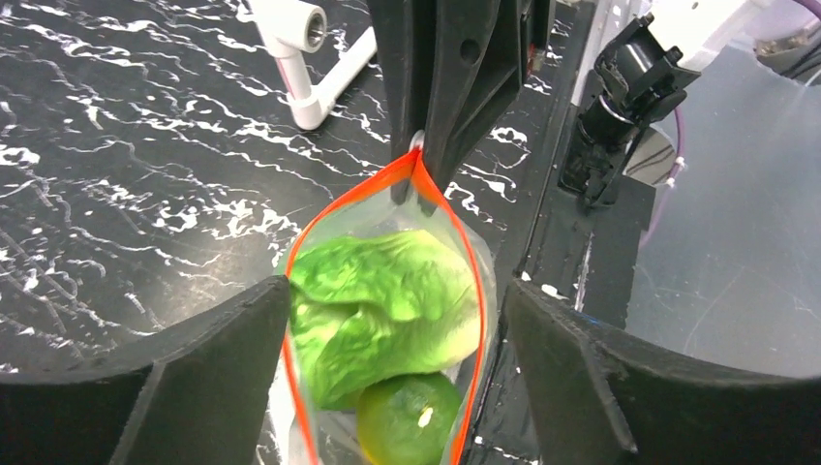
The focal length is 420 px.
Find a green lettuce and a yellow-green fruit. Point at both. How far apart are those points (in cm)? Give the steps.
Green lettuce: pixel (383, 290), depth ≈ 21.8 cm
Yellow-green fruit: pixel (409, 404), depth ≈ 24.8 cm
Gap across the image ≈ 7.3 cm
Depth gap = 24.8 − 21.8 = 3.0 cm
Straight-line distance = √(gap across the image² + depth gap²) = √(7.3² + 3.0²) = 7.9 cm
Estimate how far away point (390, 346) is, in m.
0.218
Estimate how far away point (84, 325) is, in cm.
38.9
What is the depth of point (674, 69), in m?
0.380
